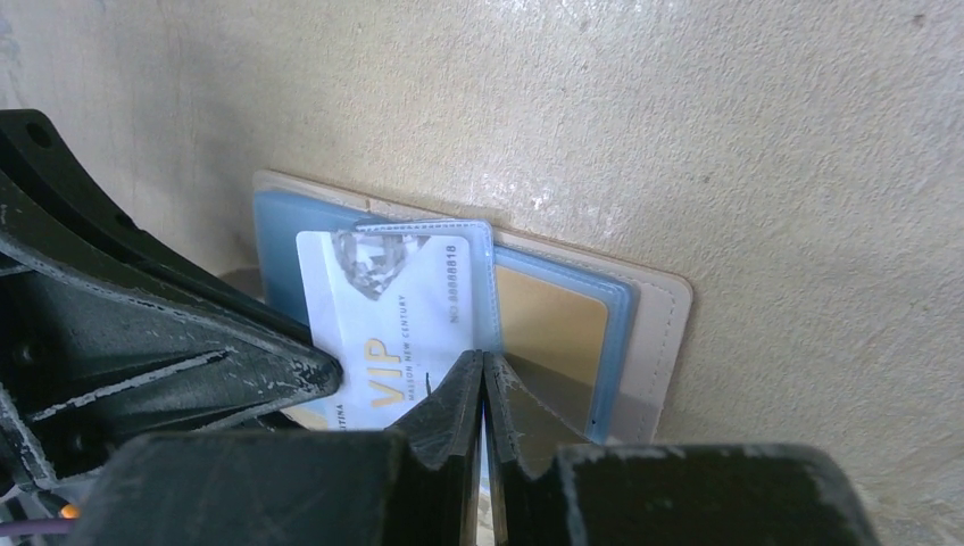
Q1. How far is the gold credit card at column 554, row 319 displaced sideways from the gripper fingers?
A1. 0.8 in to the right

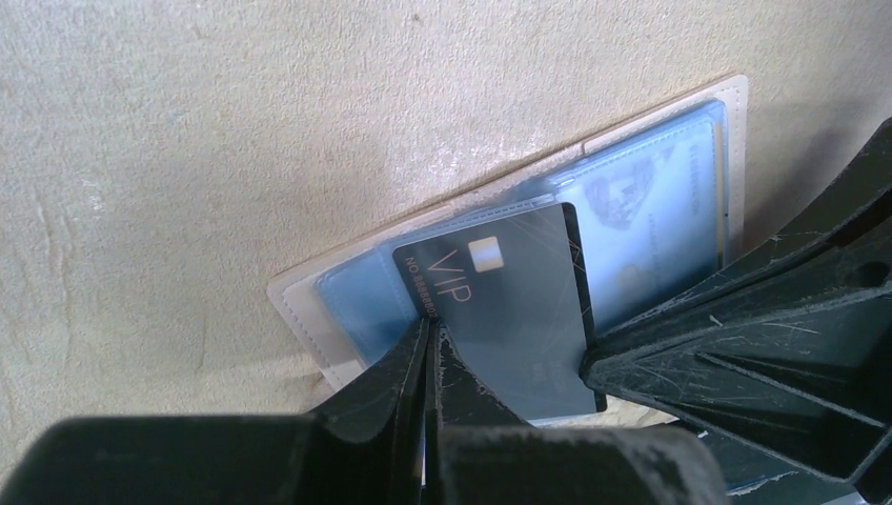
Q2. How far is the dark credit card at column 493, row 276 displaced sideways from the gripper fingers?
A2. 0.8 in to the right

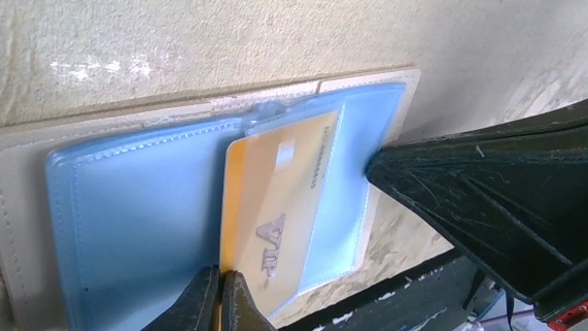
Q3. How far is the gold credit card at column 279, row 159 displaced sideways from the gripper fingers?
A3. 0.8 in to the right

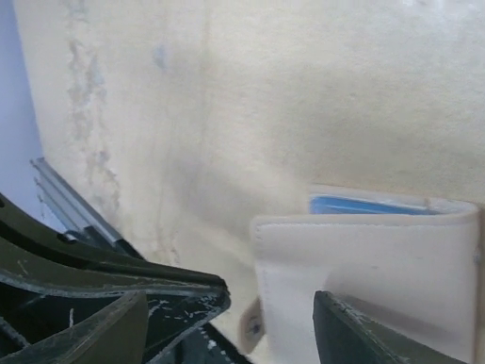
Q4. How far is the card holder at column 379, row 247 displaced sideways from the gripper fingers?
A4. 2.0 in to the right

